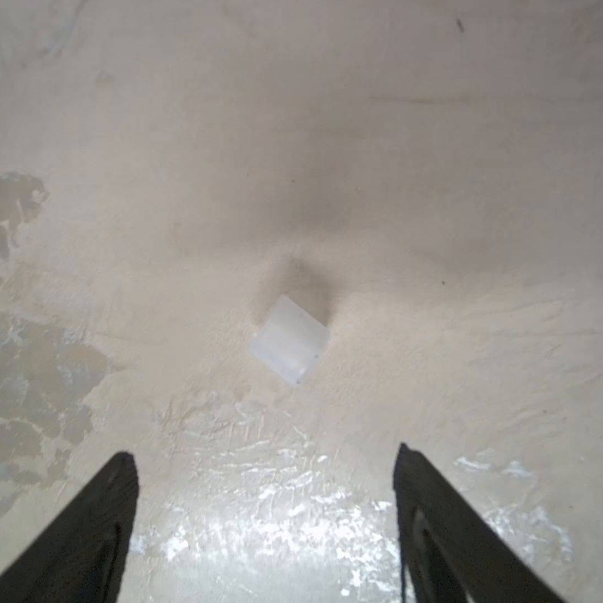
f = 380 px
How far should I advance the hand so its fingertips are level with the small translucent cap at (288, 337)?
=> Approx. 70 mm
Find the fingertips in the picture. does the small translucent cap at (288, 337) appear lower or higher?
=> Higher
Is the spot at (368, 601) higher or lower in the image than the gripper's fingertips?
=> Lower
